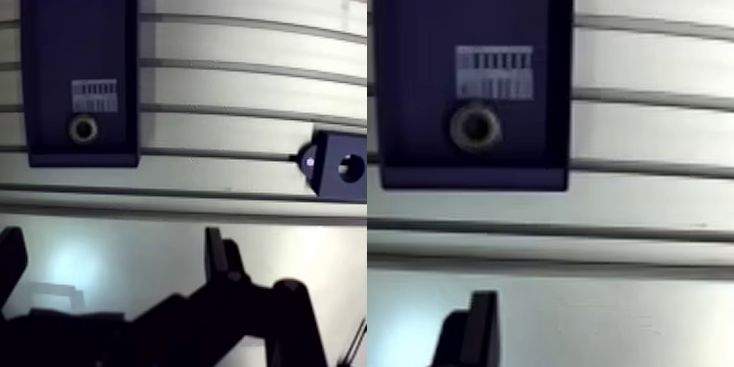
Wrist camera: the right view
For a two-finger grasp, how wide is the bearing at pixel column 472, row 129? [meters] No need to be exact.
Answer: About 0.03 meters.
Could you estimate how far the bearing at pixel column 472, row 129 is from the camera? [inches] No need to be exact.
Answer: About 16 inches.
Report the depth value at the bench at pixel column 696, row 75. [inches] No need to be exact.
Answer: About 16 inches.
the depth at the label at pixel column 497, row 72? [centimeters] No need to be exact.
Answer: About 39 centimeters.
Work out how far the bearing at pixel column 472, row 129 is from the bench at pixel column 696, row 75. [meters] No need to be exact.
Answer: About 0.16 meters.
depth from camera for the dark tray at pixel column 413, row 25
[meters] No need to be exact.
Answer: About 0.38 meters.
